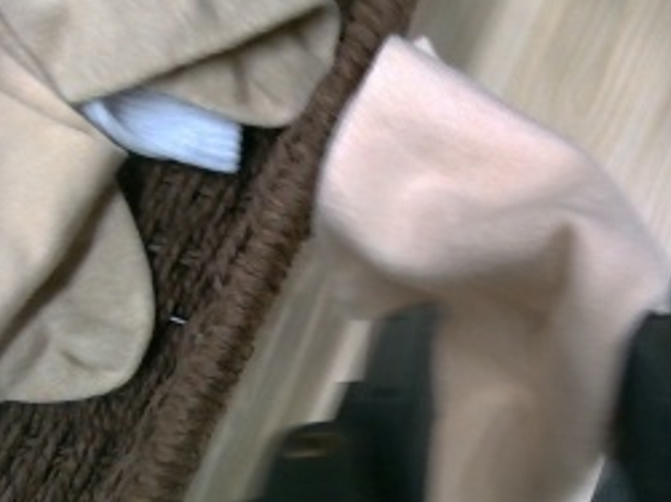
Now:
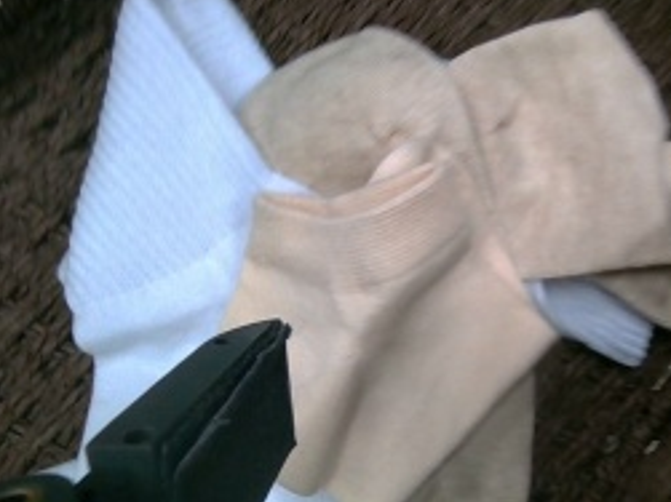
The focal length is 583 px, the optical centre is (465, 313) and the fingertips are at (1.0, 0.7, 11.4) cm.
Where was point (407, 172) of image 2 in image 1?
out of view
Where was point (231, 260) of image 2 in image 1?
out of view
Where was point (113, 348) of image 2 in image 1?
out of view
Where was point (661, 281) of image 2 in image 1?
[227, 77]
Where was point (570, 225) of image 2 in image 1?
[105, 34]
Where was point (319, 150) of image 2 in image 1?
out of view
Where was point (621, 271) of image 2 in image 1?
[173, 72]
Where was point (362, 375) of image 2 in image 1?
out of view
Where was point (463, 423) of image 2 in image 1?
[34, 256]
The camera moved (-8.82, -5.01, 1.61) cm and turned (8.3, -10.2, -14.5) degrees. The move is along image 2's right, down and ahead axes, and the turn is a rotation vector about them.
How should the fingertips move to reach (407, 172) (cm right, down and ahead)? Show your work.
Same point in image 1: out of view, so can't triangulate
Estimated depth ≈ 14.4 cm
Right of the camera = (x - centre x) * depth / focal length = (407 - 465) * 14.4 / 583 = -1.4 cm
Down from the camera = (y - centre y) * depth / focal length = (172 - 313) * 14.4 / 583 = -3.5 cm
From the fingertips = (right, down, depth) - fingertips = (-1.4, -3.5, 14.4) - (1.0, 0.7, 11.4) = (-2.4, -4.2, 3.0) cm
Would the fingertips close on that exact spot? no
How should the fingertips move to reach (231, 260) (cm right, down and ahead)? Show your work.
Same point in image 1: out of view, so can't triangulate
Estimated depth ≈ 17.1 cm
Right of the camera = (x - centre x) * depth / focal length = (231 - 465) * 17.1 / 583 = -6.9 cm
Down from the camera = (y - centre y) * depth / focal length = (260 - 313) * 17.1 / 583 = -1.6 cm
From the fingertips = (right, down, depth) - fingertips = (-6.9, -1.6, 17.1) - (1.0, 0.7, 11.4) = (-7.9, -2.3, 5.7) cm
Would the fingertips close on that exact spot? no
